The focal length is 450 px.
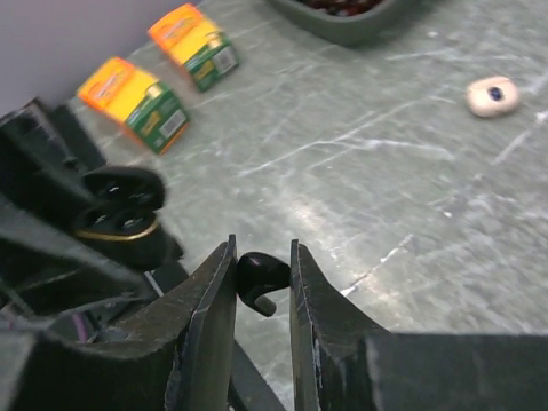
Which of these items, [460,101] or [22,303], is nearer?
[22,303]

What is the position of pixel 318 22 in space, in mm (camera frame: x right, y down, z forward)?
(57, -235, 572)

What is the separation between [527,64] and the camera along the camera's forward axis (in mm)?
529

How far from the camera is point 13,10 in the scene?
1.964 feet

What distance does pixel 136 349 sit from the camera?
0.065m

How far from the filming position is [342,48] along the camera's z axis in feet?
1.990

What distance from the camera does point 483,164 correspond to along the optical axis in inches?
19.22

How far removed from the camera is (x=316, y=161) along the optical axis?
54.0cm

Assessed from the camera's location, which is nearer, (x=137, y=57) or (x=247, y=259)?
(x=247, y=259)

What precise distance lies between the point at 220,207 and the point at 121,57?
36.6 cm

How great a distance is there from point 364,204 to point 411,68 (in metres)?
0.198

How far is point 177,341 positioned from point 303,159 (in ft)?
1.574

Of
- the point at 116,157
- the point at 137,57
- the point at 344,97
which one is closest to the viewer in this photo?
the point at 344,97

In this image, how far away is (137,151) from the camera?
2.010 ft

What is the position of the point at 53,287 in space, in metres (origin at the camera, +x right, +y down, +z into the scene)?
(-0.120, 0.045, 0.245)

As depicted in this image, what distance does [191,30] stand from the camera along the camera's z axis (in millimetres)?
623

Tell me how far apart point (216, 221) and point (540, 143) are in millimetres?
373

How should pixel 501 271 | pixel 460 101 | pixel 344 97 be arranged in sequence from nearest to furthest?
pixel 501 271
pixel 460 101
pixel 344 97

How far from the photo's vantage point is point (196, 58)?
0.596 m

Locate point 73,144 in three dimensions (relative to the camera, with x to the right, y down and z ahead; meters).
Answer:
(-0.292, -0.089, 0.657)

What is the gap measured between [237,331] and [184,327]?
0.408m

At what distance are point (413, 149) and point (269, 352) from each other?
27.6 cm

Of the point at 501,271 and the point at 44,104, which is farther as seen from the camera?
the point at 44,104
